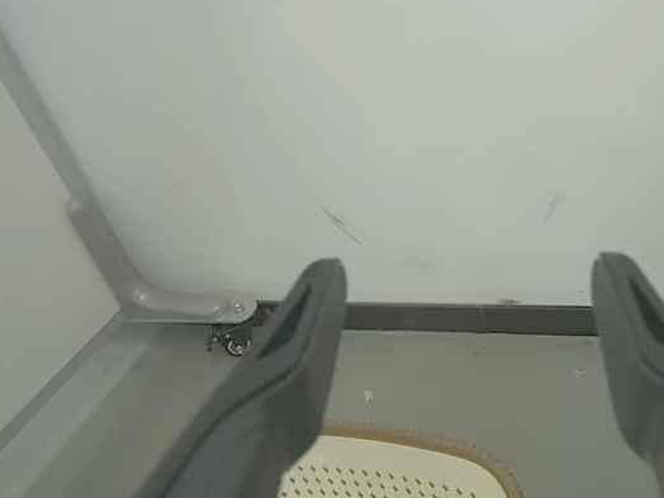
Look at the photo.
pixel (530, 98) camera range: 55 cm
measured depth of pixel (59, 394): 82 cm
range to pixel (308, 39): 61 cm
depth to pixel (278, 147): 69 cm
